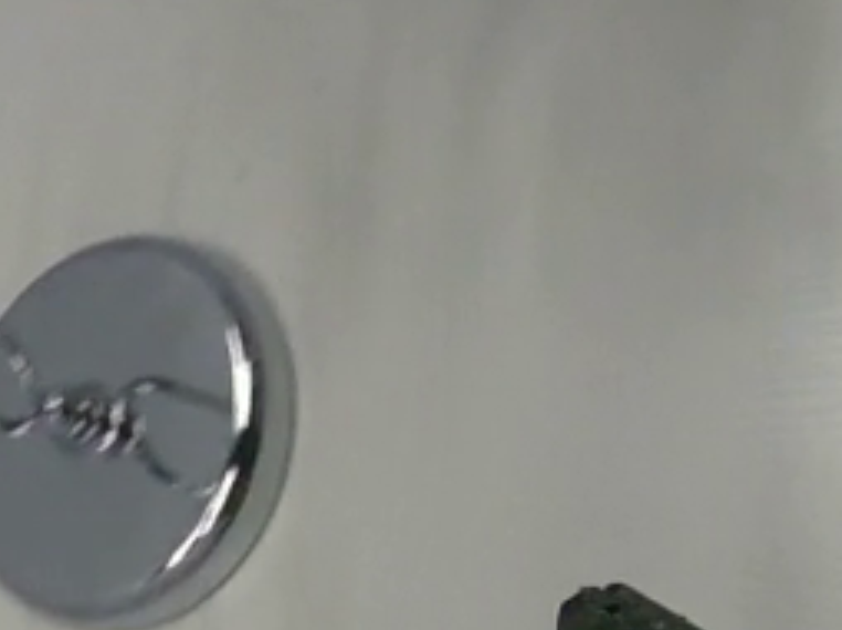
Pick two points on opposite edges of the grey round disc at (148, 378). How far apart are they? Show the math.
Actual size ~ 14.3 cm
Edges: (65, 622), (194, 245)
Size in the image = sqrt((194 - 65)**2 + (622 - 245)**2) = 398 px
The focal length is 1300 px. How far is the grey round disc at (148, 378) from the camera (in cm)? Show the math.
Depth = focal length * actual size / size in the image = 1300 * 14.3 / 398 = 46.7 cm
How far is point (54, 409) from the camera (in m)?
0.48
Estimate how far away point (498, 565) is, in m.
0.40
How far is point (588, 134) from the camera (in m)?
0.41
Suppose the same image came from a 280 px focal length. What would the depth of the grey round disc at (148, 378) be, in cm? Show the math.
Depth = focal length * actual size / size in the image = 280 * 14.3 / 398 = 10.1 cm
